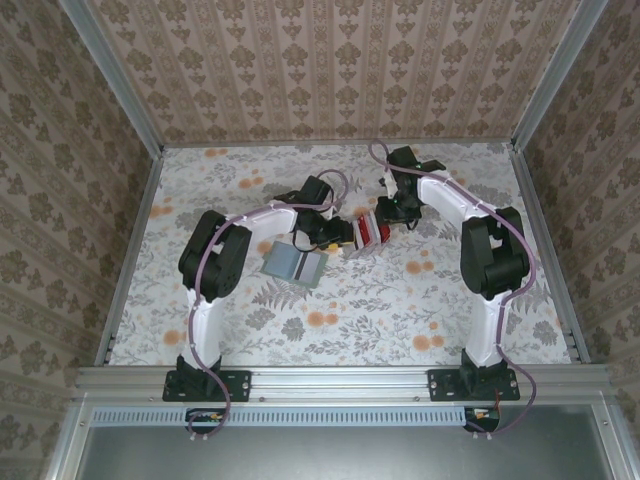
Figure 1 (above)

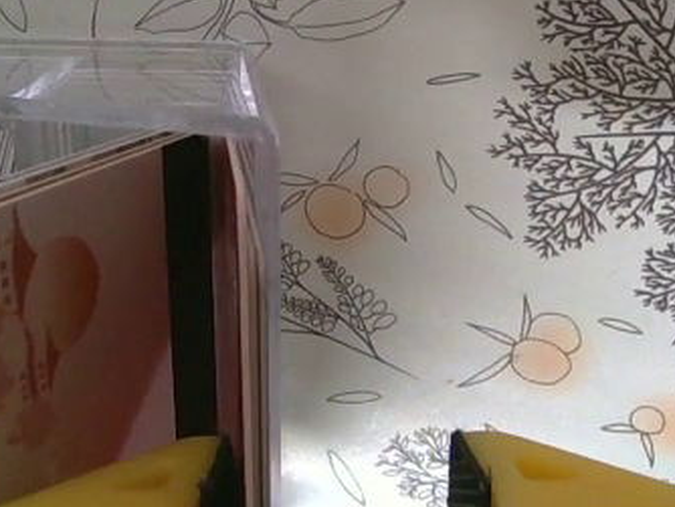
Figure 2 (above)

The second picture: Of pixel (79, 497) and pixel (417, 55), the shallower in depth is pixel (79, 497).
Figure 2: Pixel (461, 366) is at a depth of 15.5 cm.
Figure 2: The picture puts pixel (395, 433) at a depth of 16.3 cm.
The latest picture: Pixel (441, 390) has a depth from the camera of 15.8 cm.
